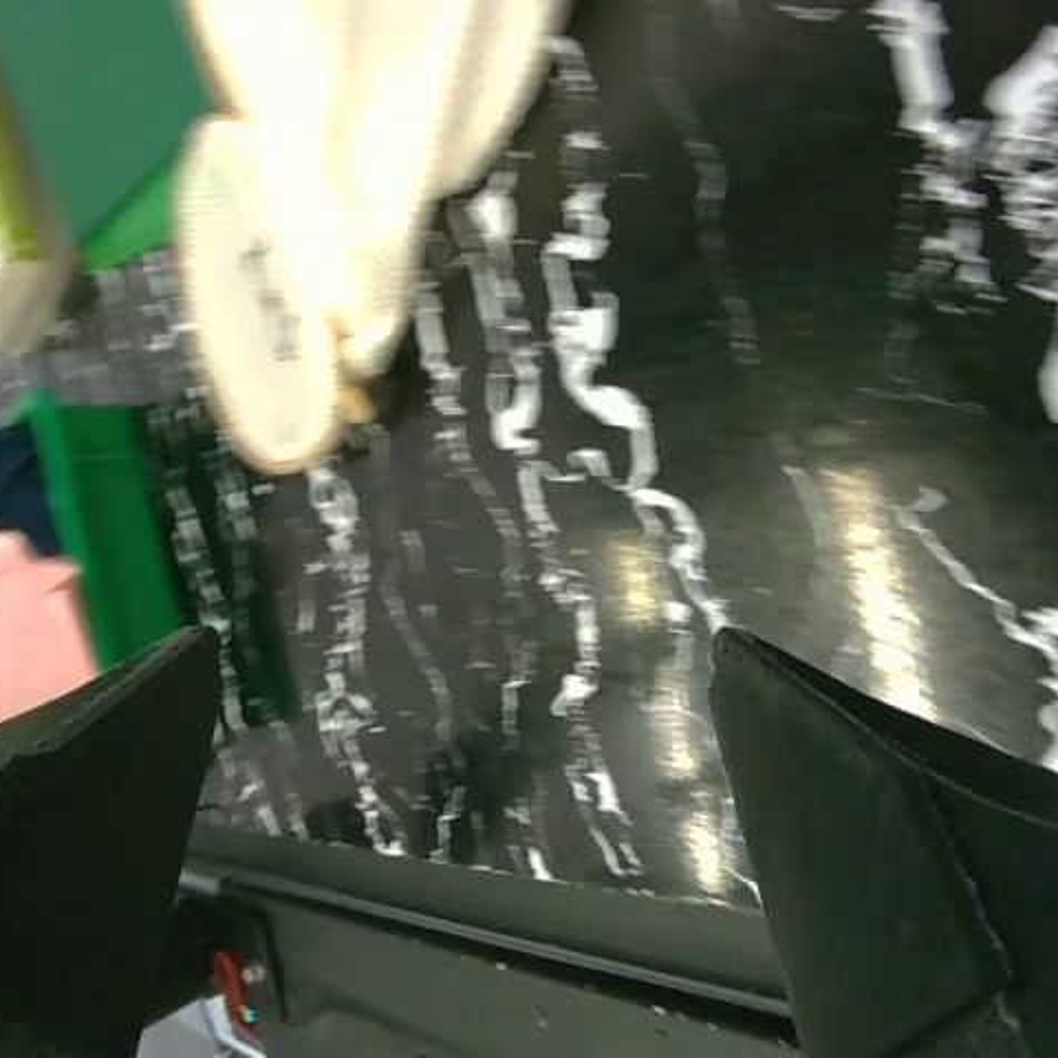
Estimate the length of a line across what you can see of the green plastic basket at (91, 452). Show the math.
Real span ≈ 6.2 cm
Opposite edges: (57, 534), (151, 500)
Span in the image = √((151 − 57)² + (534 − 500)²) = 100 px
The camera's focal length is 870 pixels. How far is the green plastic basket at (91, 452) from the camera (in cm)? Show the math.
Distance = focal length × real span ÷ span in the image = 870 × 6.2 ÷ 100 = 53.9 cm
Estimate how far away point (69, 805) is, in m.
0.094
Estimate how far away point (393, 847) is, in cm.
42.6
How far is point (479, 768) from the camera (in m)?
0.368
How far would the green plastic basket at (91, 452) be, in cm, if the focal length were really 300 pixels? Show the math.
Distance = focal length × real span ÷ span in the image = 300 × 6.2 ÷ 100 = 18.6 cm
